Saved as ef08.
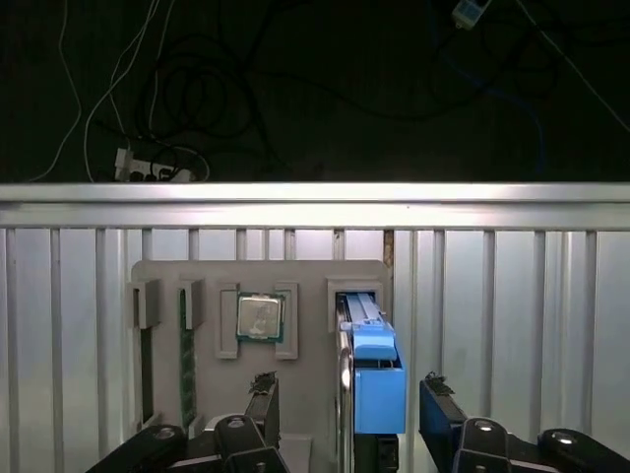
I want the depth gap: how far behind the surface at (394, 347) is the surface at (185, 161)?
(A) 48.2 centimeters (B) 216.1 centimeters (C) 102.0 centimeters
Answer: C
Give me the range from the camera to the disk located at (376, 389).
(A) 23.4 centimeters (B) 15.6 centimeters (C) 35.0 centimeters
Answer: B
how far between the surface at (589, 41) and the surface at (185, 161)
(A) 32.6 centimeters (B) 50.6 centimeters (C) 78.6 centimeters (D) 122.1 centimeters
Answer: D
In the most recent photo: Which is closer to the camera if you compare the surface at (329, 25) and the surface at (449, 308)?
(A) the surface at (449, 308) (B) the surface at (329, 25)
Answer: A
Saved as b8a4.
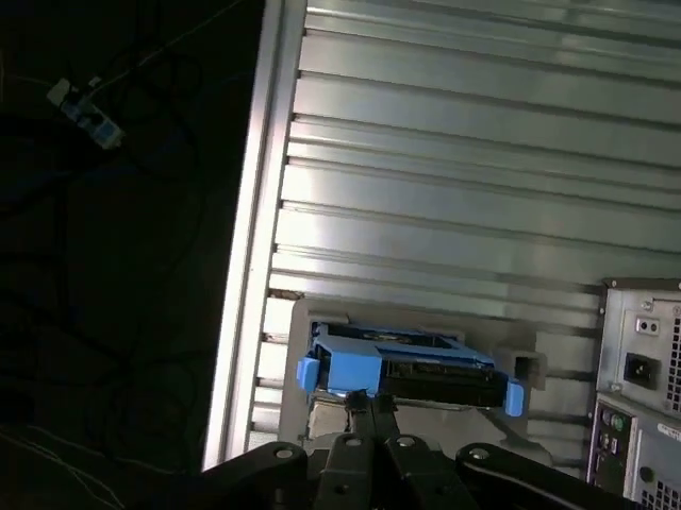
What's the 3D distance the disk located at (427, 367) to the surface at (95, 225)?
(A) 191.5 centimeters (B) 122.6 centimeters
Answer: B
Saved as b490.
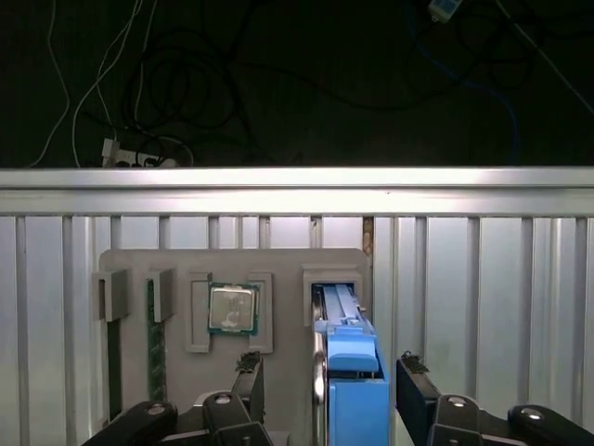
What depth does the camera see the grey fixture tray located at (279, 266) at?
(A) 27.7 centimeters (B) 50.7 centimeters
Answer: A
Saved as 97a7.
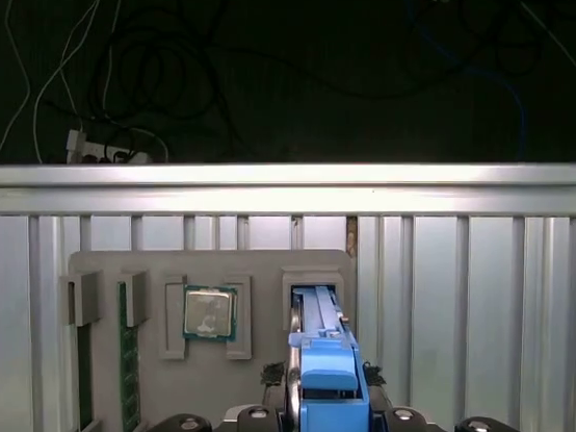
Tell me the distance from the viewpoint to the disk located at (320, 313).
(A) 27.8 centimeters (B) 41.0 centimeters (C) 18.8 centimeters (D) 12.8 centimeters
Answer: C
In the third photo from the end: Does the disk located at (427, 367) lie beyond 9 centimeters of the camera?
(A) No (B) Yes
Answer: B
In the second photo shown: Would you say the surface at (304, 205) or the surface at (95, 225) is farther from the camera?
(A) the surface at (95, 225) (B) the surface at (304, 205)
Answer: A
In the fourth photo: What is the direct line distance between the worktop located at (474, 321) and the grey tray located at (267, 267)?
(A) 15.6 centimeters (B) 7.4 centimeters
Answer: A
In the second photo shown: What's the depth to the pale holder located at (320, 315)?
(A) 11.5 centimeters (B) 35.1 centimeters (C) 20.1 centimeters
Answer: B
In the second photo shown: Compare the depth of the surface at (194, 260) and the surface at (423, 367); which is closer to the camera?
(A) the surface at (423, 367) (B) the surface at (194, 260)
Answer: A
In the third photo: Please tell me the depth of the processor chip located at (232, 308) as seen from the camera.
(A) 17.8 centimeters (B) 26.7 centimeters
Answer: B
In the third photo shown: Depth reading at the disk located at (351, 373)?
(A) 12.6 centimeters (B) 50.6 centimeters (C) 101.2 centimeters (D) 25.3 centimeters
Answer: A
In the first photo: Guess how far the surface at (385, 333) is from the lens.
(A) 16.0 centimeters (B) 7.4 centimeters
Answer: A
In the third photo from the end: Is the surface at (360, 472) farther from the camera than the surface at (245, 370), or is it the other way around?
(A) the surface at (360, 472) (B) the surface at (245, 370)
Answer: B
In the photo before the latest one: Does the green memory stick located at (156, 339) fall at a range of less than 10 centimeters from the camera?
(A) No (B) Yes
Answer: A
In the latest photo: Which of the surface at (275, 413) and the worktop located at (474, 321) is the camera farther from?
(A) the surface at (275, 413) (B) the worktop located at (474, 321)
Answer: B
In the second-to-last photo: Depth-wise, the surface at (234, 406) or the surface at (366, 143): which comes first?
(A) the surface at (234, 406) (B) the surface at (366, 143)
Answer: A
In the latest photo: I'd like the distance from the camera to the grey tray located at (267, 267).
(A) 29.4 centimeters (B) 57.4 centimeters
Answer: A
